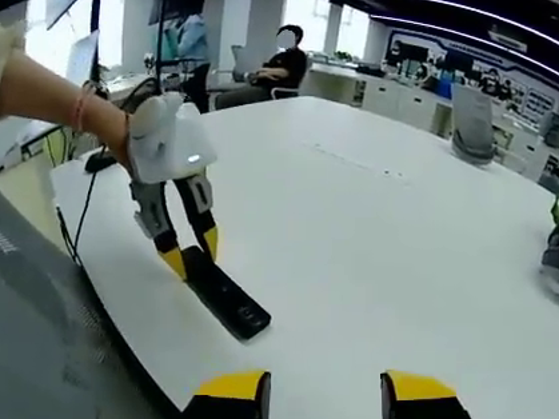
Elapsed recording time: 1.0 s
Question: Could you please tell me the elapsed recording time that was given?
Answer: The elapsed recording time given is 1.0 s.

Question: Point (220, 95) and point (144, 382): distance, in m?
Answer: ~2.529 m

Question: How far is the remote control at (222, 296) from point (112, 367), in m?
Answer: ~0.152 m

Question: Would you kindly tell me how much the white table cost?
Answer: I'm sorry, but the photo can't show what the table cost.

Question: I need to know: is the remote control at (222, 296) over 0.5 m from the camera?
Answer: Nope

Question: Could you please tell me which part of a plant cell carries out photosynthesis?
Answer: The chloroplast

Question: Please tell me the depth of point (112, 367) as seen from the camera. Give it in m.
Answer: ~0.223 m

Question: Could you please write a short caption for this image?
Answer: A hand-held gripper with yellow tips reaches down to a black remote control on a white office table.

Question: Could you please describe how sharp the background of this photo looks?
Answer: The background looks soft and somewhat blurry, with little fine detail.

